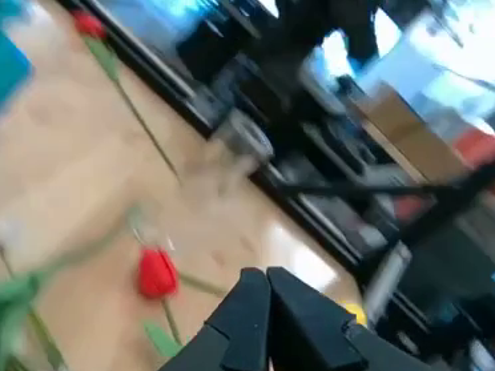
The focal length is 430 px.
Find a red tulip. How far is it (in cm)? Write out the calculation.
Location: (157, 271)
Endpoints: (157, 249), (157, 298)
Apparent size = 298 - 249 = 49 px
Physical size ≈ 4.0 cm
Distance = focal length * physical size / apparent size = 430 * 4.0 / 49 = 35.1 cm
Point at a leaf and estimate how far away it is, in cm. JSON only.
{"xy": [160, 337], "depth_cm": 33.9}
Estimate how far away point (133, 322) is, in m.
0.333
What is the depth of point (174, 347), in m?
0.340
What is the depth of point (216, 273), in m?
0.464
